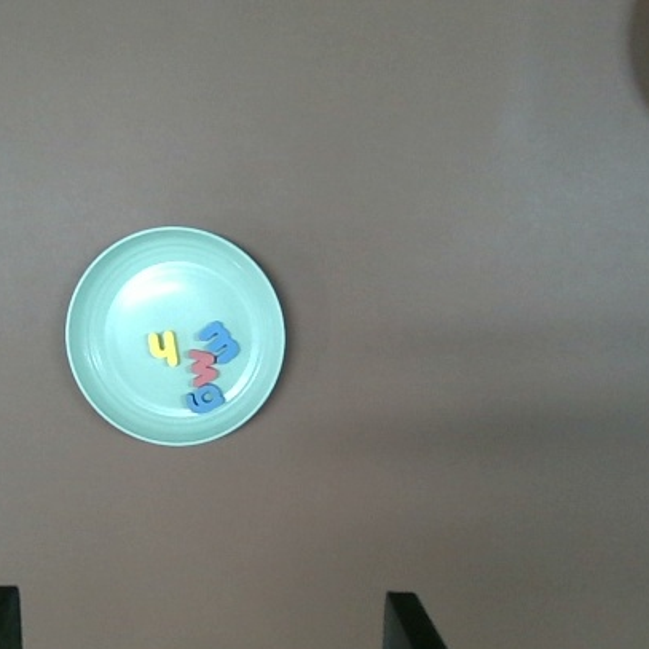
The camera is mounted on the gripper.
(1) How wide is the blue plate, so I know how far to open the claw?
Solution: Approx. 198 mm.
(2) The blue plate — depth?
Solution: Approx. 578 mm.
